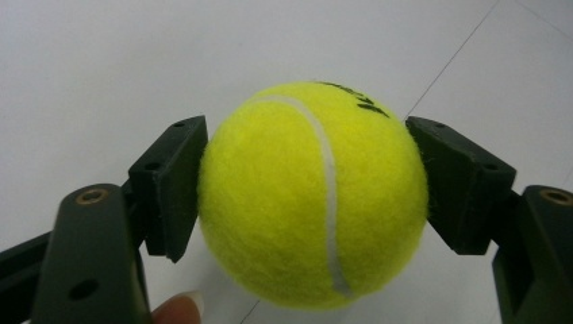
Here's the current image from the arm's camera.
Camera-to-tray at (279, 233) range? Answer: No tray in view.
